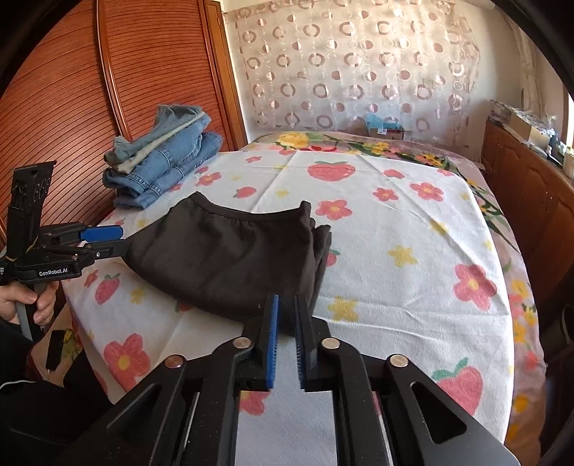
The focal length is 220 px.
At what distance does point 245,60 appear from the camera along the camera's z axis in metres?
1.626

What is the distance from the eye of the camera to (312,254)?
186mm

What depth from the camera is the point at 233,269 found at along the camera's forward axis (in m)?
0.193

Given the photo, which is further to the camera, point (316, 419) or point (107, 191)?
point (107, 191)

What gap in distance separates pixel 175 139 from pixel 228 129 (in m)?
1.079

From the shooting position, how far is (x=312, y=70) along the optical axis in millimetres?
1534

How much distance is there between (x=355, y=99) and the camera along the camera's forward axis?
1590 millimetres

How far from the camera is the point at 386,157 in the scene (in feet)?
3.339

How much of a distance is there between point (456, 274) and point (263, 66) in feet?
7.609

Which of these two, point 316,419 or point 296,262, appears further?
point 296,262

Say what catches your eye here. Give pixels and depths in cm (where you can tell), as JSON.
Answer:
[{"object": "slatted wooden door", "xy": [72, 90]}, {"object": "sheer curtain", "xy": [352, 68], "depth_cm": 139.5}]

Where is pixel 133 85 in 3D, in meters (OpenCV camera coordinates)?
(-0.660, -0.707, 0.612)

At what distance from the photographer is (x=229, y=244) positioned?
0.709 ft

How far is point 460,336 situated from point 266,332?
6.37 inches

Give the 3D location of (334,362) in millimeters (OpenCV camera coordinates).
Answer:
(18, 41, 70)

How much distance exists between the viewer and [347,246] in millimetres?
223

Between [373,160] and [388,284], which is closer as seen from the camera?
[388,284]

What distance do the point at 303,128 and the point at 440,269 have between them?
2149 mm
